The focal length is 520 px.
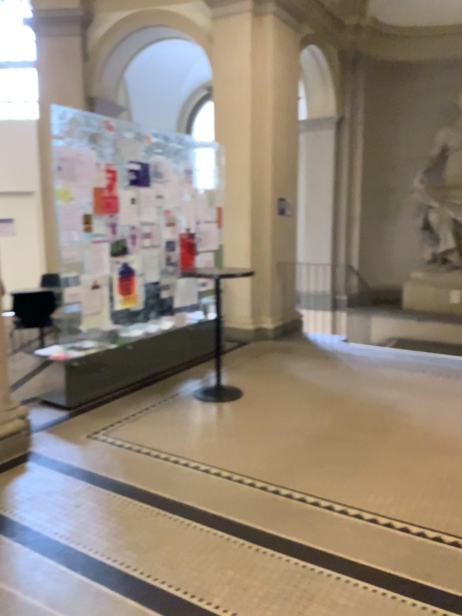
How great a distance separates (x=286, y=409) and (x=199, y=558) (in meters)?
2.00

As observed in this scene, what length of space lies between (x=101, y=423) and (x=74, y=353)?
2.24ft

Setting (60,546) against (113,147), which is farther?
(113,147)

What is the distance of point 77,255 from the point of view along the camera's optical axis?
4191 mm

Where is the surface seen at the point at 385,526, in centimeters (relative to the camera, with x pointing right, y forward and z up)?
(77, 261, -111)

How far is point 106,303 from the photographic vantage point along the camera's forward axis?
4562 mm

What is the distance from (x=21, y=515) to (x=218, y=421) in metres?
1.65

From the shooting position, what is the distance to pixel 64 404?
4.22 metres

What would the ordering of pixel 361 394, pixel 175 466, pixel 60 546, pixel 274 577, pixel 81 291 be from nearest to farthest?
pixel 274 577 < pixel 60 546 < pixel 175 466 < pixel 81 291 < pixel 361 394

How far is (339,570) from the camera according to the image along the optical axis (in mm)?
2287

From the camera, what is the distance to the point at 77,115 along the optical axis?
409cm

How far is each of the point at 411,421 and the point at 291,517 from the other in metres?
1.65

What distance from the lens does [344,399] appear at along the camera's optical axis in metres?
4.45

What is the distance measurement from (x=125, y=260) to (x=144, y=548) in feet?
9.19

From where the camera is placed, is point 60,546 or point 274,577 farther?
point 60,546

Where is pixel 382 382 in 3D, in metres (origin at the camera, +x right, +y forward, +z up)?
(1.41, 4.85, -0.71)

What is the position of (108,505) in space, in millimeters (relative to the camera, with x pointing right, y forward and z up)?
(-673, 2822, -1083)

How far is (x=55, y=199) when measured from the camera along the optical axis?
4012 millimetres

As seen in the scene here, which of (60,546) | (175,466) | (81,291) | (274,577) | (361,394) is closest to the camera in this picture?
(274,577)

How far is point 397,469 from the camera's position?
10.5 feet

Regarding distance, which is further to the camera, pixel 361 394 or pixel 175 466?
pixel 361 394

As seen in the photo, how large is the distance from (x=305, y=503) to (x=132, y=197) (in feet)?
10.0

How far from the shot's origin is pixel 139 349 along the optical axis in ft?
16.2
